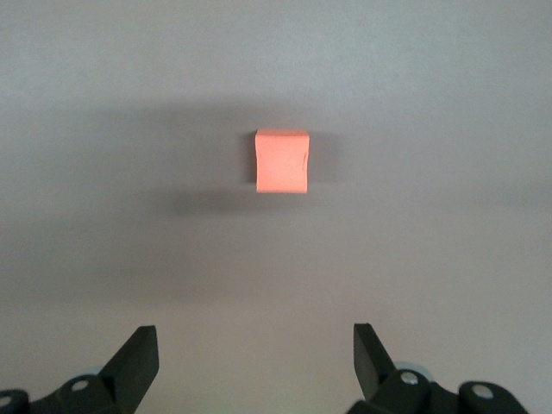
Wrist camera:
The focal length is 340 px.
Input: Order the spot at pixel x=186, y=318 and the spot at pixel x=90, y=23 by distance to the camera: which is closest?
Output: The spot at pixel x=90, y=23
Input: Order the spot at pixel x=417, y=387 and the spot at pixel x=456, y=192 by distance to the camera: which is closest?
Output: The spot at pixel x=417, y=387
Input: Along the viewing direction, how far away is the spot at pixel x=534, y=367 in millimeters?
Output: 526 mm
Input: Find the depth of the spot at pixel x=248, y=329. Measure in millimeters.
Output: 511 mm
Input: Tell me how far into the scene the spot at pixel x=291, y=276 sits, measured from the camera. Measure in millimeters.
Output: 479 mm
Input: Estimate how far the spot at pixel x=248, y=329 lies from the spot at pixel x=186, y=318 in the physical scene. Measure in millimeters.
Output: 96 mm
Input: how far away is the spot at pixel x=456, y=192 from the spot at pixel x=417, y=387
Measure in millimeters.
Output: 392 mm
